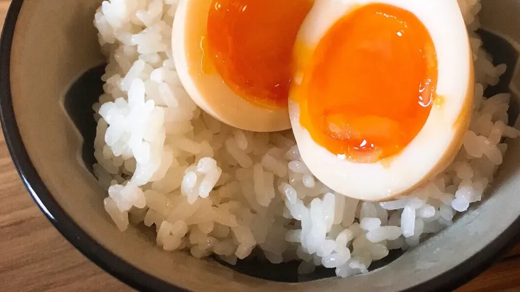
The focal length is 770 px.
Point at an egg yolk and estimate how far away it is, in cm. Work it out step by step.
Location: (370, 83)
Endpoints: (340, 156), (400, 8)
Apparent size = sqrt((400 - 340)**2 + (156 - 8)**2) = 160 px
Actual size ~ 3.4 cm
Depth = focal length * actual size / apparent size = 770 * 3.4 / 160 = 16.4 cm
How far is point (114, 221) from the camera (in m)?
0.154
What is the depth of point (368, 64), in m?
0.166
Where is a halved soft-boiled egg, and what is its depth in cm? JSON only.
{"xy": [382, 77], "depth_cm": 16.4}
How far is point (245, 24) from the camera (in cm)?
17.2
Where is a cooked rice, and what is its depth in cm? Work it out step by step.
Location: (264, 167)
Endpoints: (100, 97), (502, 154)
Apparent size = sqrt((502 - 100)**2 + (154 - 97)**2) = 406 px
Actual size ~ 9.0 cm
Depth = focal length * actual size / apparent size = 770 * 9.0 / 406 = 17.1 cm
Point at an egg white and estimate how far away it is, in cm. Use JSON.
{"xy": [450, 81], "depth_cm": 15.7}
